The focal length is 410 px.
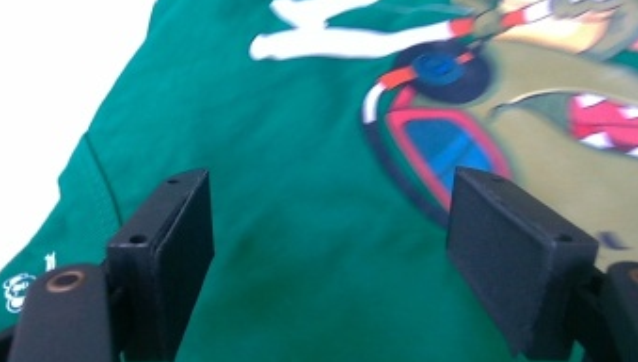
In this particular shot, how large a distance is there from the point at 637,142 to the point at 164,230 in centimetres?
13.1

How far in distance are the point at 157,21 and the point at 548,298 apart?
0.17 meters

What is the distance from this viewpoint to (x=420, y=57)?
143 millimetres

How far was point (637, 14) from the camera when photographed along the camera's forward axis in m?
0.14

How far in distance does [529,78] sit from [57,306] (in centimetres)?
14.0

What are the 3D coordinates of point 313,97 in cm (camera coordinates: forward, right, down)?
(14.0, -0.2, -2.9)

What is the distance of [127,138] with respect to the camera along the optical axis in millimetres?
146

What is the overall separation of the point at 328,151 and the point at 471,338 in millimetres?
66

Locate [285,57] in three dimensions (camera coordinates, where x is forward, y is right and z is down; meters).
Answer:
(0.149, -0.013, -0.046)

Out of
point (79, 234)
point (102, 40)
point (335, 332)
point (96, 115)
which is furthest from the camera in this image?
point (102, 40)

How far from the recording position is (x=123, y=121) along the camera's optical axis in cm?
15.0

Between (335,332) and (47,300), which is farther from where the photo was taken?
(335,332)

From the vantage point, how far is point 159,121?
5.76 inches

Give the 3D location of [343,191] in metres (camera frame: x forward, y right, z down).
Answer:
(0.126, 0.007, 0.003)

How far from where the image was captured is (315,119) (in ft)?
0.45

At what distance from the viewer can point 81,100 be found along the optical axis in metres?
0.16

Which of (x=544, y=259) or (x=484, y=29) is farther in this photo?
(x=484, y=29)

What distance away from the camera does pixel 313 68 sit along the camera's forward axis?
145 millimetres

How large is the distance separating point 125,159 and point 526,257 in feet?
0.41

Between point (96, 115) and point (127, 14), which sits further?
point (127, 14)

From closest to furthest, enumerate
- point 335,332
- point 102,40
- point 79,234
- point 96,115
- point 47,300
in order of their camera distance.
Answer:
point 47,300 < point 335,332 < point 79,234 < point 96,115 < point 102,40

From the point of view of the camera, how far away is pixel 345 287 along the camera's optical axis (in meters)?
0.12

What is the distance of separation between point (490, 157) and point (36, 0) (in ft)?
0.75
